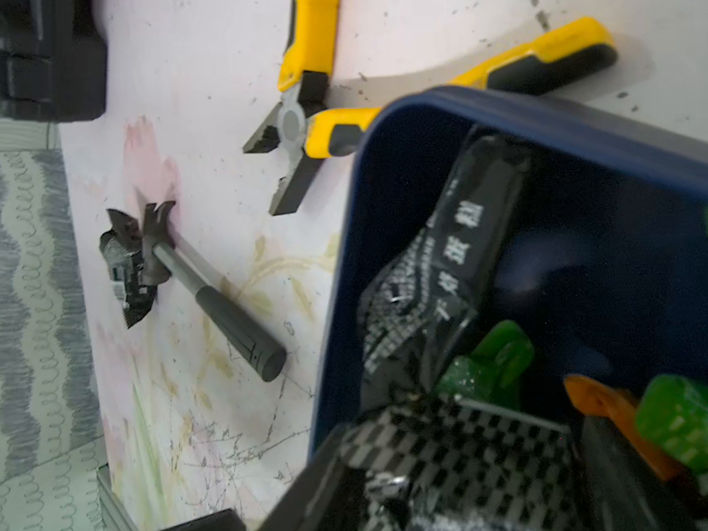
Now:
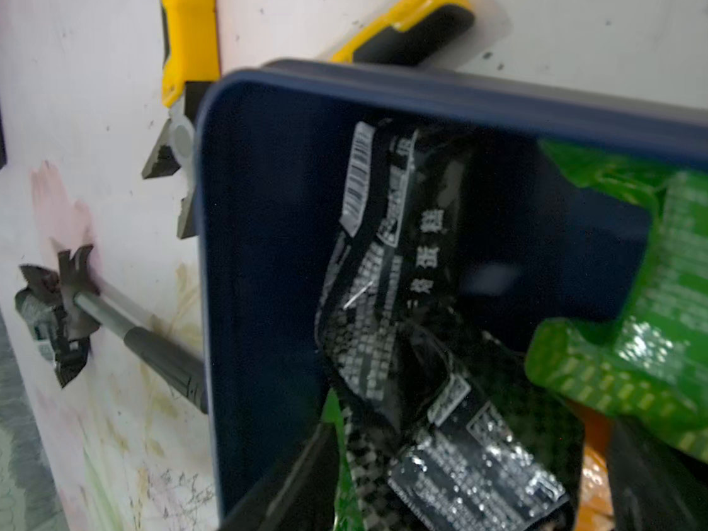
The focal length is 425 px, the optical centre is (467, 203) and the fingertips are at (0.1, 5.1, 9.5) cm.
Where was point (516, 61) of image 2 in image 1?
[654, 106]
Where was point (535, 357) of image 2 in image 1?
[645, 410]
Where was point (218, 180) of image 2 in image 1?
[367, 187]
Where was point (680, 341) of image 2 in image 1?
out of view
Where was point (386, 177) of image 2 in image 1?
[512, 204]
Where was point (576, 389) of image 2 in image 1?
[680, 448]
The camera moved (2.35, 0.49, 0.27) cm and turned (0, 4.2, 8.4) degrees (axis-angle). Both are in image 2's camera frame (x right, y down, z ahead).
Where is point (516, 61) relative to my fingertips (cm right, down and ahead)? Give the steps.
In image 1: (654, 106)
Lens distortion: small
Without the rotation = (654, 106) rotated by (0, -4.2, -8.4) degrees = (602, 85)
Disparity in x = 602 - 516 = 86 px
Pixels from centre = 602 - 467 = 135 px
Depth = (focal length × move right - pixels from centre × move ahead) / disparity = (425 × 2.35 - 135 × 0.27) / 86 = (998.75 - 36.45) / 86 = 962.3 / 86 = 11.2 cm
Right of the camera ≈ 1.3 cm
Down from the camera ≈ -3.5 cm
From the fingertips = (right, down, depth) - fingertips = (1.3, -3.5, 11.2) - (0.1, 5.1, 9.5) = (1.2, -8.6, 1.7) cm
Would the fingertips close on that exact spot? no
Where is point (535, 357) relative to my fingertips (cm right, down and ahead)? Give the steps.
In image 1: (645, 410)
Lens distortion: small
Without the rotation = (645, 410) rotated by (0, -4.2, -8.4) degrees = (637, 379)
Disparity in x = 637 - 535 = 102 px
Pixels from centre = 637 - 467 = 170 px
Depth = (focal length × move right - pixels from centre × move ahead) / disparity = (425 × 2.35 - 170 × 0.27) / 102 = (998.75 - 45.9) / 102 = 952.85 / 102 = 9.3 cm
Right of the camera ≈ 1.5 cm
Down from the camera ≈ 3.2 cm
From the fingertips = (right, down, depth) - fingertips = (1.5, 3.2, 9.3) - (0.1, 5.1, 9.5) = (1.4, -1.9, -0.2) cm
Would the fingertips close on that exact spot? maybe
